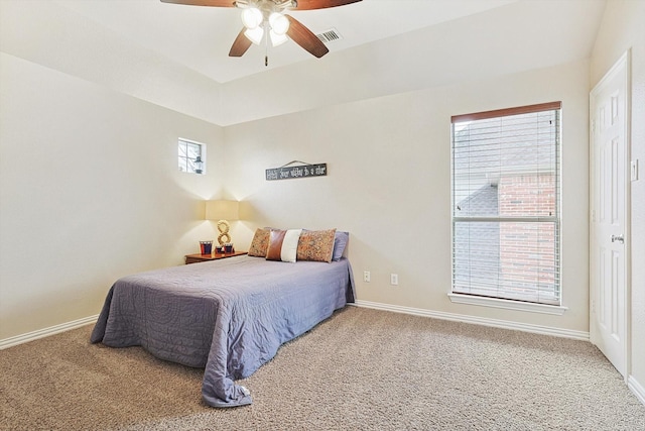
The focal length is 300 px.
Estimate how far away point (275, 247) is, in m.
3.531
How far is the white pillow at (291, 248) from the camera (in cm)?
347.3
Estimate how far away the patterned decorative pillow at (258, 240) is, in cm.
380.7
